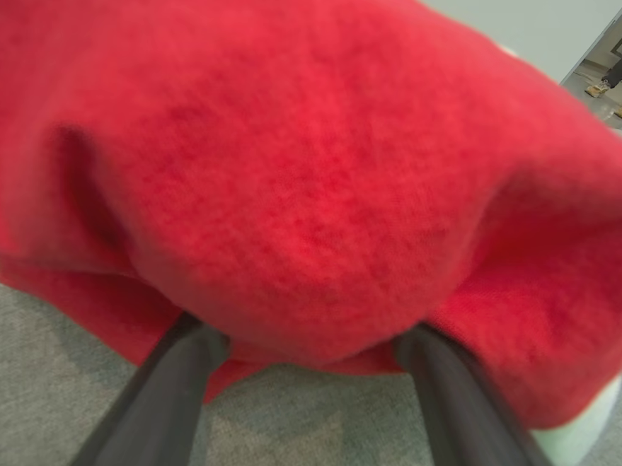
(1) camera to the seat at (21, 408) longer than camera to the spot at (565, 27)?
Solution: No.
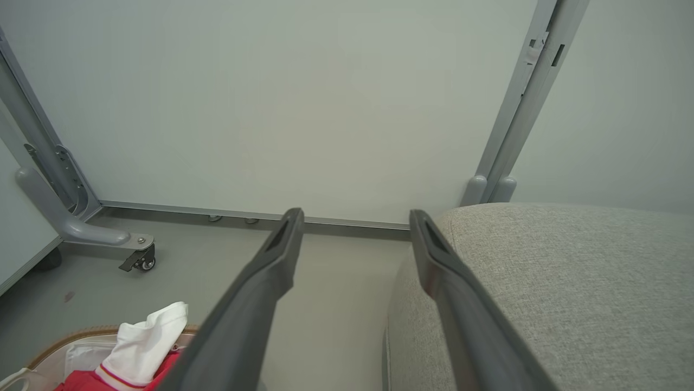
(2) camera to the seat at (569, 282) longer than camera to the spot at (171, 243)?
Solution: No.
